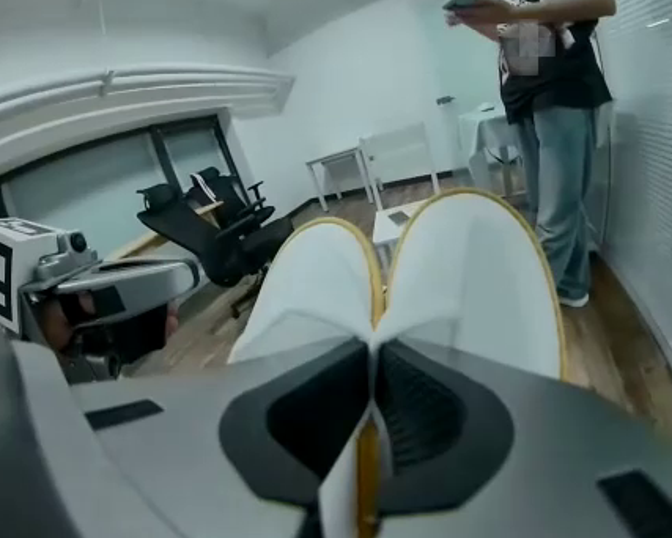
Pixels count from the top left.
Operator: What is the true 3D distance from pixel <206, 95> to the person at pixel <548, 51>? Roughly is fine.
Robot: 10 ft
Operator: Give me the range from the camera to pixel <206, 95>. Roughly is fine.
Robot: 7 ft
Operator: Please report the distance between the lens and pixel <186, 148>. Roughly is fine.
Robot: 8 ft
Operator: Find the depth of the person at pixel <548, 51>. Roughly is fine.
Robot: 1 ft
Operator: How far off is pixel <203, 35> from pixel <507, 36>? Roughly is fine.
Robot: 11 ft
